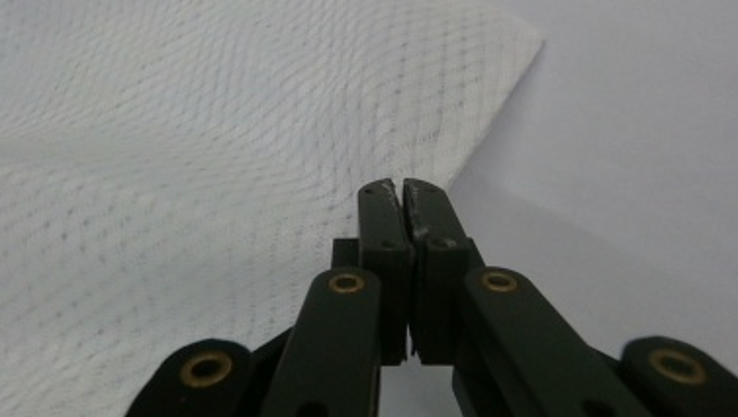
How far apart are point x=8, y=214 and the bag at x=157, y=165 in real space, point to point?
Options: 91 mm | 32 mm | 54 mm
54 mm
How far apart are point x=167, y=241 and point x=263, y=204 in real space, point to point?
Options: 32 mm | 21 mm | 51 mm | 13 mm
32 mm
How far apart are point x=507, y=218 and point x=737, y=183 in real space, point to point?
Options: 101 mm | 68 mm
68 mm
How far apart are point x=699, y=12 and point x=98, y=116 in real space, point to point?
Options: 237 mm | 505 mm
237 mm
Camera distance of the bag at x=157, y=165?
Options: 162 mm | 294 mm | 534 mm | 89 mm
162 mm
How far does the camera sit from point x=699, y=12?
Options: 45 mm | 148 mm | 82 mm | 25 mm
148 mm
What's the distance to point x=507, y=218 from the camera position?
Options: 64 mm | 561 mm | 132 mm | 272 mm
132 mm
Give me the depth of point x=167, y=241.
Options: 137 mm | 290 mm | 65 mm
137 mm
